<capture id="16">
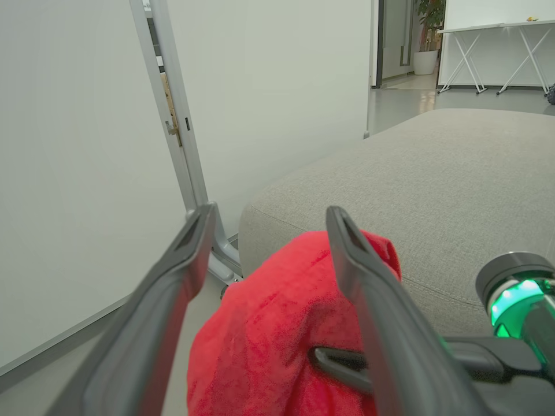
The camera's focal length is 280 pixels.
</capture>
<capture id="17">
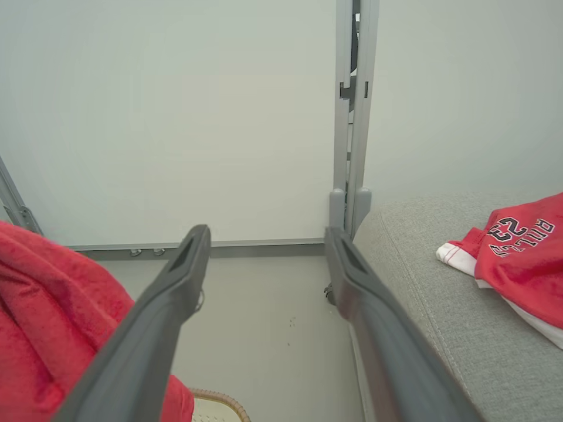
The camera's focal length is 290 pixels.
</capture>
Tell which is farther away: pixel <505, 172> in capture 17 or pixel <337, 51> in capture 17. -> pixel <505, 172> in capture 17
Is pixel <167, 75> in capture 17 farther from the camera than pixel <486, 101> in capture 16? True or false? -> False.
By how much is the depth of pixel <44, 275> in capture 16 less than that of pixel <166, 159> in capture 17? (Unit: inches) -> 6.0
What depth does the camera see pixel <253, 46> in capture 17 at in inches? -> 24.7
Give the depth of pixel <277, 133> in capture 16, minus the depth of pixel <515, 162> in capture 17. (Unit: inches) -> 9.8
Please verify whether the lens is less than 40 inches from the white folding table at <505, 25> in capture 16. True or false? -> False.
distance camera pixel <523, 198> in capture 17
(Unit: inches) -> 17.0
